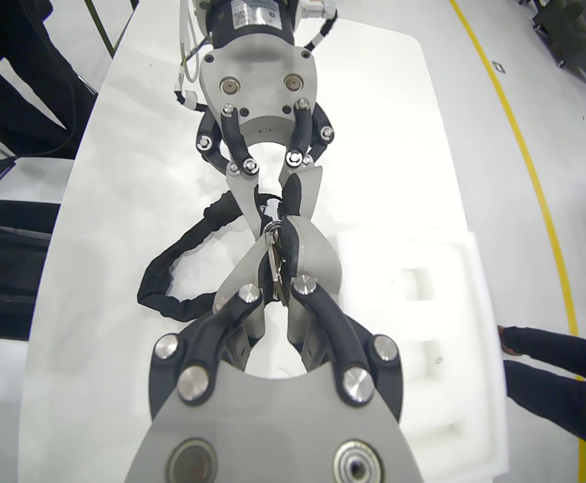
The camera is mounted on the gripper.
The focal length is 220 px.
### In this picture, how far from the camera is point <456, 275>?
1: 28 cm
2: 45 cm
1

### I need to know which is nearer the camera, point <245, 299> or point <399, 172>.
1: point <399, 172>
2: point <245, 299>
2

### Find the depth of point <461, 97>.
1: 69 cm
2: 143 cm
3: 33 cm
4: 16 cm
2

